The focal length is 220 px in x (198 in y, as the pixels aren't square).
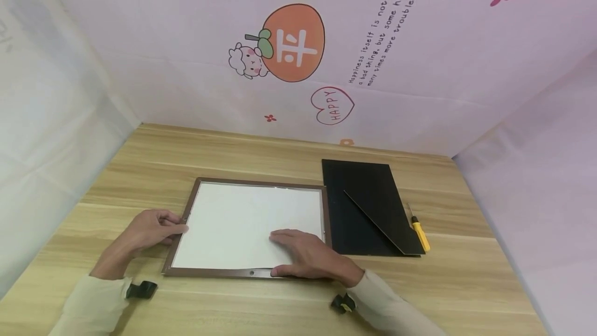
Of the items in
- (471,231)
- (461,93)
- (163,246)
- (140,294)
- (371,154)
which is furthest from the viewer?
(371,154)

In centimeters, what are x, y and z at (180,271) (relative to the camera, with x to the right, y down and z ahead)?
(-20.9, 21.7, 41.4)

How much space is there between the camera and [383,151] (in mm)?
714

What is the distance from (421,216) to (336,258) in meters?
0.325

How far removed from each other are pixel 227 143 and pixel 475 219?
705 millimetres

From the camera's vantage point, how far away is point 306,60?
45.8cm

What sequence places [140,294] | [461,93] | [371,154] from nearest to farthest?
[140,294]
[461,93]
[371,154]

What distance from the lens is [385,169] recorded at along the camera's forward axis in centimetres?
67.4

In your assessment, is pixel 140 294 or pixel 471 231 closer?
pixel 140 294

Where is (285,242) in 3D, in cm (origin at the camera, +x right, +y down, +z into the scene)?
(-1.4, 16.5, 44.2)

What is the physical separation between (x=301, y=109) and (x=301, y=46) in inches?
7.08

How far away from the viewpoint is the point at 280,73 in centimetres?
48.9

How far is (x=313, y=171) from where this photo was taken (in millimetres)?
623

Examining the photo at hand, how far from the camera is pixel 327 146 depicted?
69.8cm

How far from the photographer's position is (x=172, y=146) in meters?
0.606

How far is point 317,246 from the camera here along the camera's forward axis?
0.413 meters

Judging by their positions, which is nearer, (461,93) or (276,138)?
(461,93)

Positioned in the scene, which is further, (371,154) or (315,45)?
(371,154)

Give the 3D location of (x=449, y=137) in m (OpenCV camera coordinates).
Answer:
(0.478, -0.100, 0.675)

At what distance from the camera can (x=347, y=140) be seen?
2.266ft

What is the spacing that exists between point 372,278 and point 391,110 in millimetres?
435

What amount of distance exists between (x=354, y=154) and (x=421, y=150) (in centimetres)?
22.6

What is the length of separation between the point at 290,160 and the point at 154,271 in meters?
0.412
